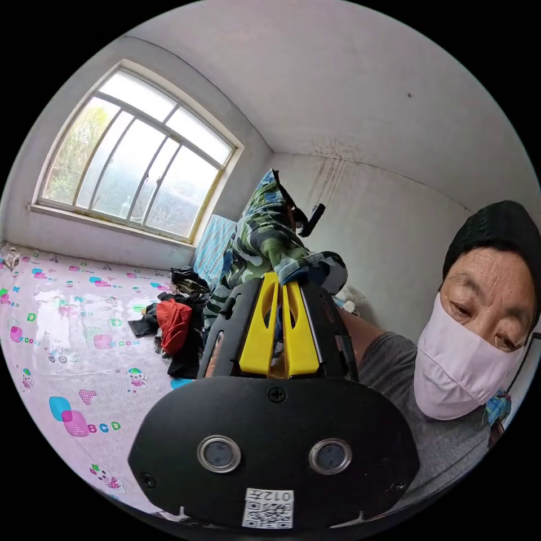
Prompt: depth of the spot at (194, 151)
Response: 180 centimetres from the camera.

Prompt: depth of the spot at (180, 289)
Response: 194 centimetres from the camera.

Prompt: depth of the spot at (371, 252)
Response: 180 centimetres from the camera.

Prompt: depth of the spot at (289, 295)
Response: 10 centimetres from the camera.

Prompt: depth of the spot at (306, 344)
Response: 7 centimetres from the camera.

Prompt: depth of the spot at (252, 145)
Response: 226 centimetres from the camera.

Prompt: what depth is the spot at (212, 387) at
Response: 5 centimetres or so.

